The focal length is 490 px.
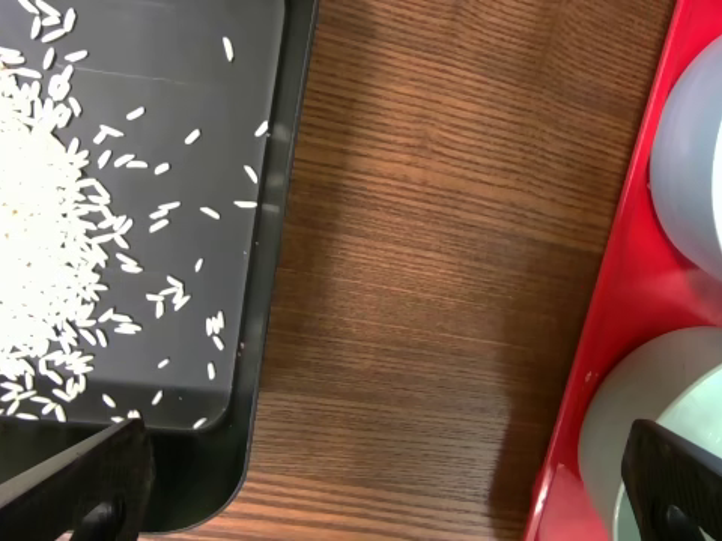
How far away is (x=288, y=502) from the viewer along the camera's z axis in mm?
203

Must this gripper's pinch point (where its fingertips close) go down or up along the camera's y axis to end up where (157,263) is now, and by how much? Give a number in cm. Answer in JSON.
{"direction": "up", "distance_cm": 3.6}

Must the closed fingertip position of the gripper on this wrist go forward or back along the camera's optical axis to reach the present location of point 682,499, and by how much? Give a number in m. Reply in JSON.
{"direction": "back", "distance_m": 0.021}

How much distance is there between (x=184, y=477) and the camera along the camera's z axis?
169mm

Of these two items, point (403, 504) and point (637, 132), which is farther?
point (403, 504)

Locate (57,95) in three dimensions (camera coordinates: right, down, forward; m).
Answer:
(-0.092, -0.054, 0.154)

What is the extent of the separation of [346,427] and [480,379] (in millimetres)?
58

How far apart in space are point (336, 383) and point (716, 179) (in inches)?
5.81

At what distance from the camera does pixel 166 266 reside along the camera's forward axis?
0.561 ft

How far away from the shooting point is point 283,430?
0.20 metres

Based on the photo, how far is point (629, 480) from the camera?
0.297 feet

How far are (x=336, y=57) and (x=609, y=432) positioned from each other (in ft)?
0.56

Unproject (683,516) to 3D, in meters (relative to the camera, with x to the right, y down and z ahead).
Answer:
(0.053, 0.040, 0.075)

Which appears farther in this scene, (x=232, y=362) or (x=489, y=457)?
(x=489, y=457)

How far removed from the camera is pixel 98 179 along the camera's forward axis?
162 mm

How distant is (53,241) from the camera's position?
16.5cm

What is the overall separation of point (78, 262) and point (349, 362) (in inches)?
3.94

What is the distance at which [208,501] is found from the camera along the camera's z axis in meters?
0.16

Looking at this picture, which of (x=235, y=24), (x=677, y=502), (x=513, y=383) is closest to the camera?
(x=677, y=502)

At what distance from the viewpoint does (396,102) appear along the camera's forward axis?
0.556 ft

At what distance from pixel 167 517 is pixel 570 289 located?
16.6 centimetres

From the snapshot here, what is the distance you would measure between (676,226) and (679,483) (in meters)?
0.13

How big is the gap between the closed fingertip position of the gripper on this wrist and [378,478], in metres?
0.12

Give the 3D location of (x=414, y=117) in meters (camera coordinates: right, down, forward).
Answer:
(0.019, -0.054, 0.171)

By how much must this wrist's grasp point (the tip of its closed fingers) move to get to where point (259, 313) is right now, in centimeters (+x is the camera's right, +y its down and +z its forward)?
(-3.9, -2.0, 7.1)

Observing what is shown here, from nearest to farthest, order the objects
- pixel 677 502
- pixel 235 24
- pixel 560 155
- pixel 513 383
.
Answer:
pixel 677 502, pixel 235 24, pixel 560 155, pixel 513 383
